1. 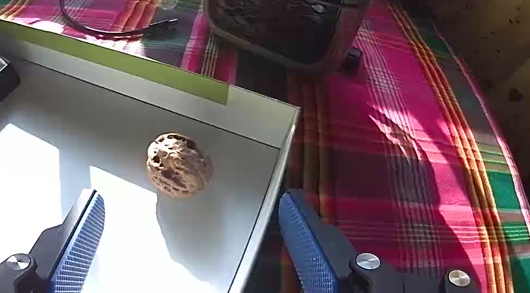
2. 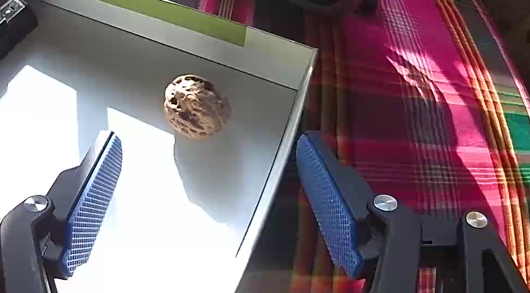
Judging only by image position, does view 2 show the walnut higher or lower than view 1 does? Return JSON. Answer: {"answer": "higher"}
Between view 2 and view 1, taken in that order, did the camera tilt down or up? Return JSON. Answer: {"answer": "up"}
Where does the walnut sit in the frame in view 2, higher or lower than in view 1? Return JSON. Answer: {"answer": "higher"}
